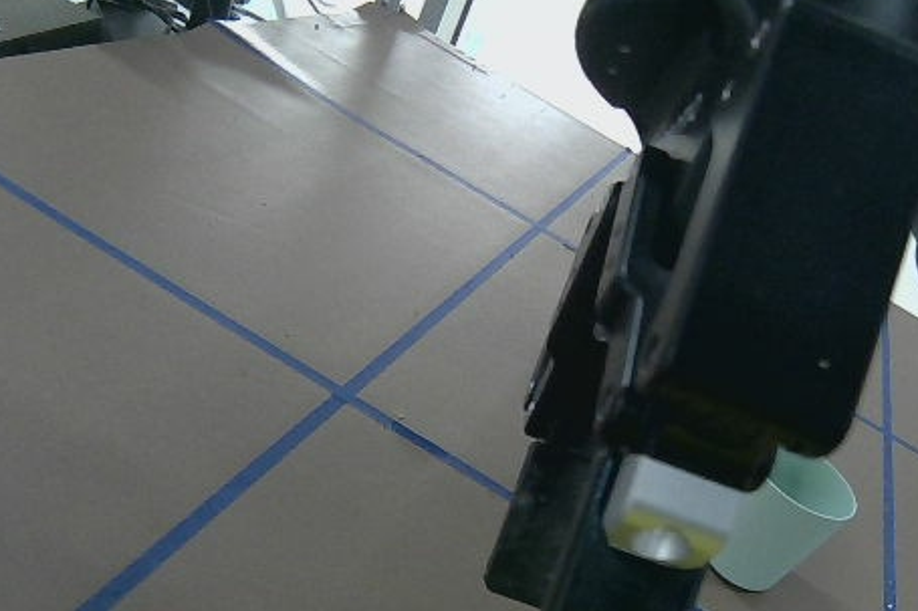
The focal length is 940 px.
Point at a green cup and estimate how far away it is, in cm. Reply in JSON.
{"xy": [797, 509], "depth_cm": 57.4}
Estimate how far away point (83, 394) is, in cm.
50.3
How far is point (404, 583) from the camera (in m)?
0.499
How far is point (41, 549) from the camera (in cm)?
42.0
